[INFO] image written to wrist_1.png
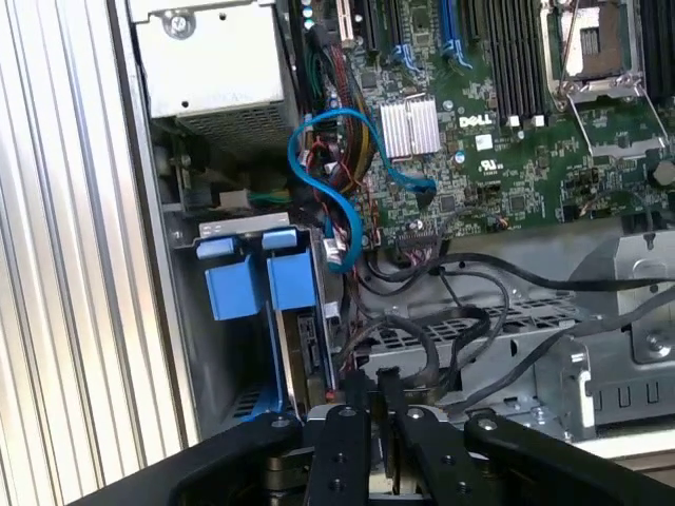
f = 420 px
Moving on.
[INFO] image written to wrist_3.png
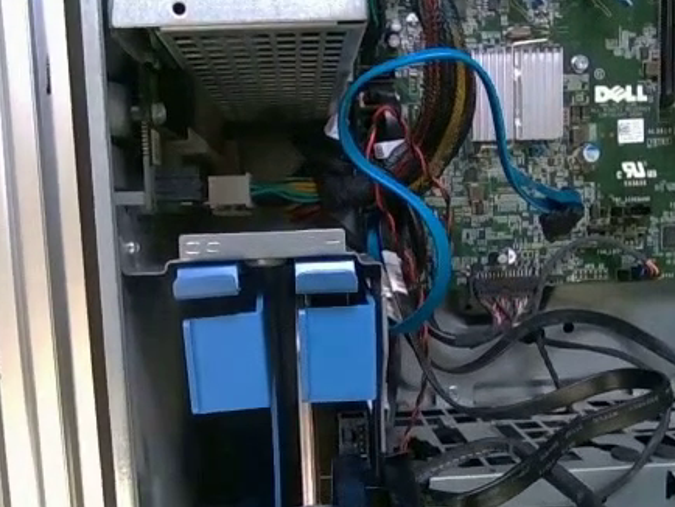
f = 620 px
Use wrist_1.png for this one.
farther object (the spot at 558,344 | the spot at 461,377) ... spot at 461,377
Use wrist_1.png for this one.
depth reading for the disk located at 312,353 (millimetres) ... 215
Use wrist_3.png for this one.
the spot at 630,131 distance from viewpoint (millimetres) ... 310
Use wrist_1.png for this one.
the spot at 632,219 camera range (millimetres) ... 356
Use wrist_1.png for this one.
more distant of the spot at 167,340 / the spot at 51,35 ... spot at 51,35
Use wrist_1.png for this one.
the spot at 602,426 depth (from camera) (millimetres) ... 276
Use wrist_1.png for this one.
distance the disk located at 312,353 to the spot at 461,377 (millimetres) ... 113
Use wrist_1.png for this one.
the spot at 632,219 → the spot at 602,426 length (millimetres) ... 184
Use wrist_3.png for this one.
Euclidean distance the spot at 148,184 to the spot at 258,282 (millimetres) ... 41
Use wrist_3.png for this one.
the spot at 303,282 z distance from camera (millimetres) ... 160
